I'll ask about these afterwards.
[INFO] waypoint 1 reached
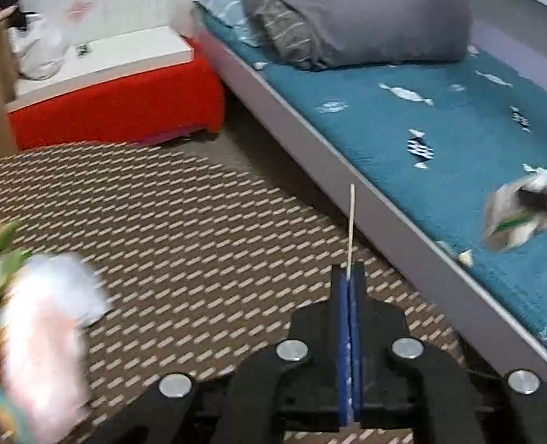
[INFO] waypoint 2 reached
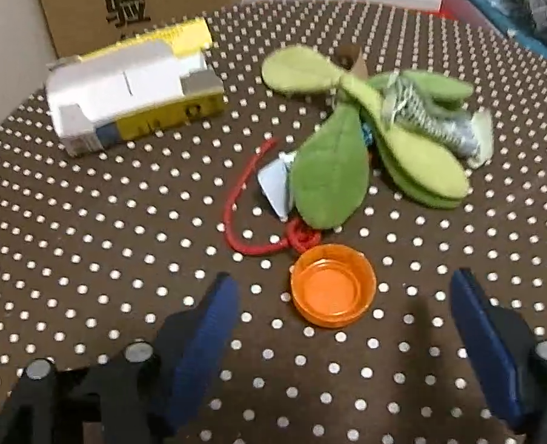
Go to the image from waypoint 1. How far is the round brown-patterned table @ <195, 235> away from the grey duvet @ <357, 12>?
Approx. 101.9 cm
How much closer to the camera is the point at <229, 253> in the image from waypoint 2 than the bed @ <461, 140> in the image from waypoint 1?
74.7 cm
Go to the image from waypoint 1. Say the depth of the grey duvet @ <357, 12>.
Approx. 99.8 cm
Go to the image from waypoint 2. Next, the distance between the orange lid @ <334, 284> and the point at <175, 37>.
Approx. 14.3 cm
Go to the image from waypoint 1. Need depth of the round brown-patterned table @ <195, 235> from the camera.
Approx. 27.8 cm
